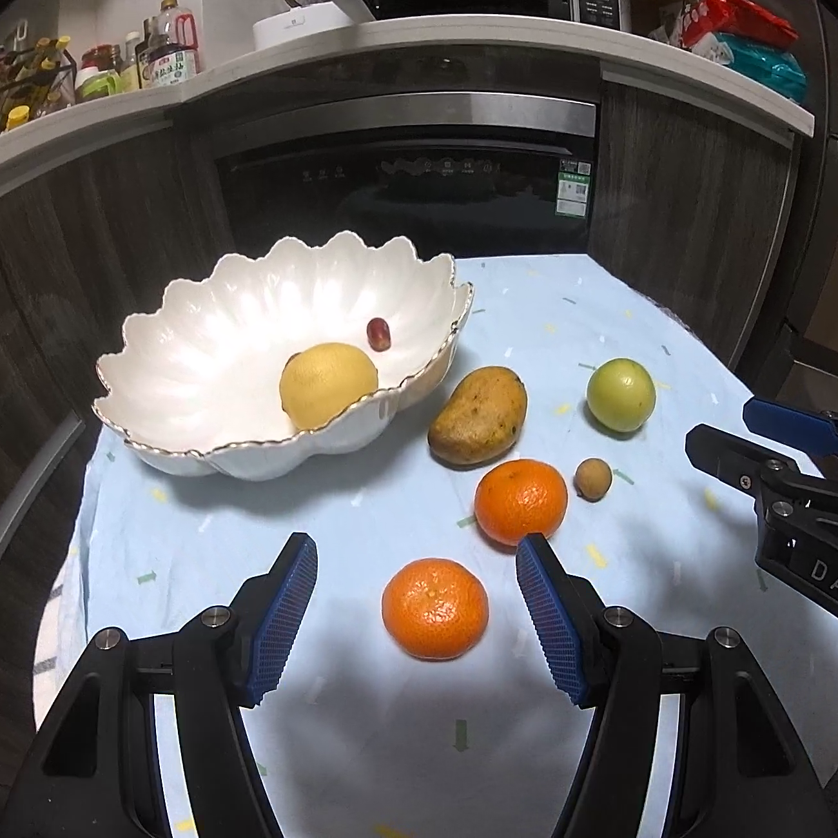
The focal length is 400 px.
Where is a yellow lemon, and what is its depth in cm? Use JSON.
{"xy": [328, 385], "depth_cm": 21.4}
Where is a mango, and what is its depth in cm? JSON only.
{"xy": [479, 414], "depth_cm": 22.4}
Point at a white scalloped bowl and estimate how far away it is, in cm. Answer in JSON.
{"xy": [196, 361], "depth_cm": 30.3}
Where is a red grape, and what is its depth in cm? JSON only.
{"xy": [378, 334], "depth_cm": 30.3}
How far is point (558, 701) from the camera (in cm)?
13.9
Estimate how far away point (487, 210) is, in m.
0.486
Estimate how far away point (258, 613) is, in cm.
7.8
